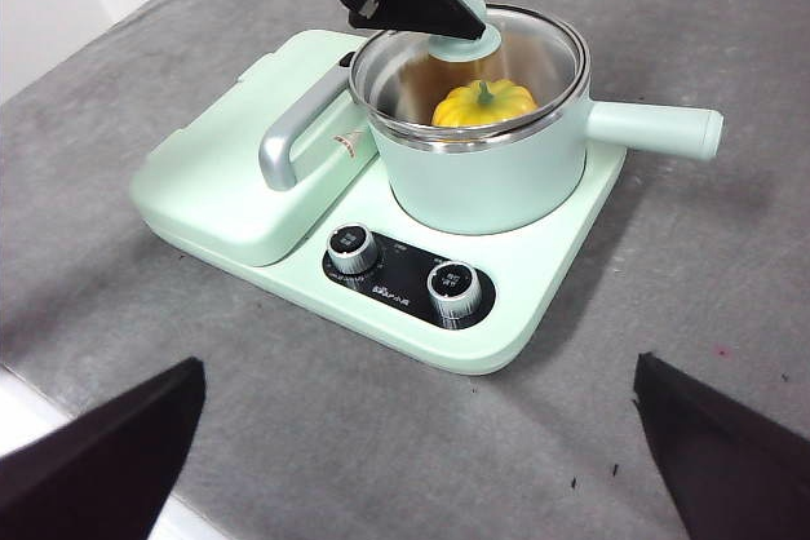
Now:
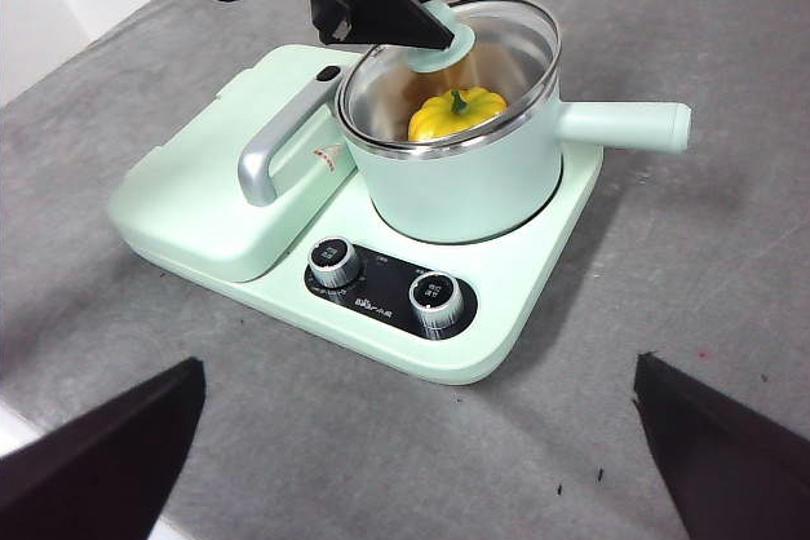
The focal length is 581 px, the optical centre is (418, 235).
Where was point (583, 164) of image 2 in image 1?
[606, 160]
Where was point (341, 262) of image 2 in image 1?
[360, 249]
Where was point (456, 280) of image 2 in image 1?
[475, 271]
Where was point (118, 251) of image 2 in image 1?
[138, 232]
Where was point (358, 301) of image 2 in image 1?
[375, 288]
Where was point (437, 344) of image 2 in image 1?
[454, 333]
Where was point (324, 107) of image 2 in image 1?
[346, 94]
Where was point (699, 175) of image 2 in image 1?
[724, 170]
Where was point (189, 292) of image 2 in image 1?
[207, 275]
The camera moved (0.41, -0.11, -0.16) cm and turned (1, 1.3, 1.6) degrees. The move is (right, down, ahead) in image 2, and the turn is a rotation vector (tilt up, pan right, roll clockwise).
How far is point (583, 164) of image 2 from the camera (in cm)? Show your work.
In image 1: (606, 160)
Lens distortion: small
With the camera's turn undone = (606, 160) rotated by (-1, -1.3, -1.6) degrees = (589, 166)
Disparity in x = 589 − 583 = 6 px, too small to triangulate
Depth by eye ≈ 44.7 cm
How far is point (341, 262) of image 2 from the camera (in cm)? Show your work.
In image 1: (360, 249)
Lens distortion: small
With the camera's turn undone = (360, 249) rotated by (-1, -1.3, -1.6) degrees = (347, 261)
Disparity in x = 347 − 341 = 6 px, too small to triangulate
Depth by eye ≈ 40.6 cm
